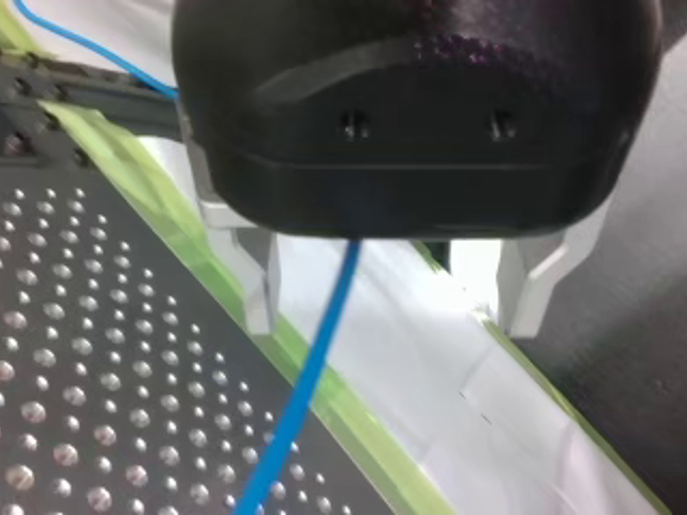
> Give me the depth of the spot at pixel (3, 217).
It's about 30.3 centimetres away.
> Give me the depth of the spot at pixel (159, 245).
It's about 37.6 centimetres away.
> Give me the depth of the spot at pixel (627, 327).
It's about 76.4 centimetres away.
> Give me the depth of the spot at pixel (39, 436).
It's about 23.3 centimetres away.
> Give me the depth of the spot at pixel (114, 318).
It's about 30.5 centimetres away.
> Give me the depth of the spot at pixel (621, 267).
It's about 76.5 centimetres away.
